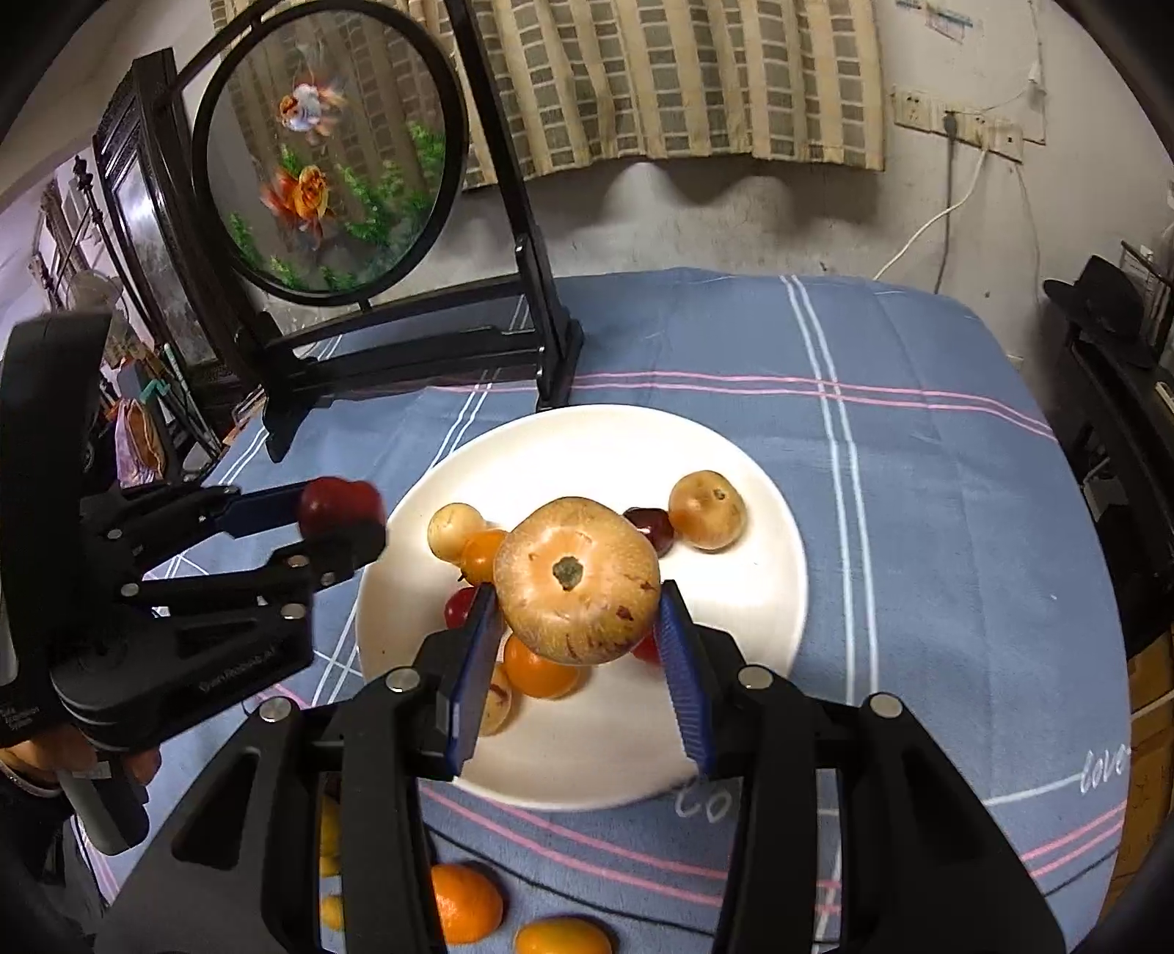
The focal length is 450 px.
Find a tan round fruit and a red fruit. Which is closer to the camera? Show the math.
Tan round fruit: at (577, 574), depth ≈ 11.0 cm
Red fruit: at (332, 501), depth ≈ 16.4 cm
Depths: 11.0 < 16.4
Answer: tan round fruit
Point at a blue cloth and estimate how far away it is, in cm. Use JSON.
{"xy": [955, 459], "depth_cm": 23.6}
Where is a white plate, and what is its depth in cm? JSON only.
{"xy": [601, 746], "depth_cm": 19.1}
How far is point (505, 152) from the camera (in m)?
0.25
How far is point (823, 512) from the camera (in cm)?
24.5
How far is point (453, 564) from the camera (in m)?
0.28
